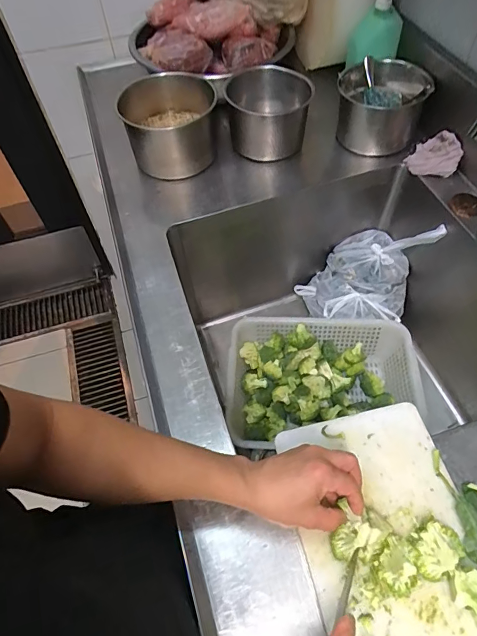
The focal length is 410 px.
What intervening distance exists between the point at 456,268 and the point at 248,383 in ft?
1.686

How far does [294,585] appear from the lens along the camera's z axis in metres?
0.466

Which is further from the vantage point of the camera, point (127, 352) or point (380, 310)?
point (127, 352)

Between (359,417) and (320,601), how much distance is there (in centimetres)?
21.6

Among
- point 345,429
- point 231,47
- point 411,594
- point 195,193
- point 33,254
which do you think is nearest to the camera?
point 411,594

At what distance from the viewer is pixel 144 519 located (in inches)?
14.87

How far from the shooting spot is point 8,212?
220.3 centimetres

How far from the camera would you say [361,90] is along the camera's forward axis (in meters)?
0.875

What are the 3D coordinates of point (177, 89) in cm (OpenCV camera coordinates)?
(-12.6, -47.2, 85.7)

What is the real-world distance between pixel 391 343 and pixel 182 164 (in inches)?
23.80

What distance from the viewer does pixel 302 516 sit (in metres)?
0.428

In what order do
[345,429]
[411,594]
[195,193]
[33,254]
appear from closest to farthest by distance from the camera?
1. [411,594]
2. [345,429]
3. [195,193]
4. [33,254]

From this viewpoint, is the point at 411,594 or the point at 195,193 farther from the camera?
the point at 195,193

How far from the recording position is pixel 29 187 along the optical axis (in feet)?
4.582

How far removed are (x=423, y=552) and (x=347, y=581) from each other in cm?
8.9

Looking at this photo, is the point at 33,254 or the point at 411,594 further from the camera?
the point at 33,254

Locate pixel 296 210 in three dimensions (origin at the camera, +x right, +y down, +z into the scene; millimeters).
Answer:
(123, -226, 872)

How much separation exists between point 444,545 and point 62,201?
4.766 feet

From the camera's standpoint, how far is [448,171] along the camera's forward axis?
0.803 m

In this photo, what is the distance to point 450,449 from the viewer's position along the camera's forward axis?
53.6 cm

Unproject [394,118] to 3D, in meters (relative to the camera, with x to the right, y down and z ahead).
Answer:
(0.307, -0.393, 0.816)

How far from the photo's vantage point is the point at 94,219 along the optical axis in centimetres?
151.2

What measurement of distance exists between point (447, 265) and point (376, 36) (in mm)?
496
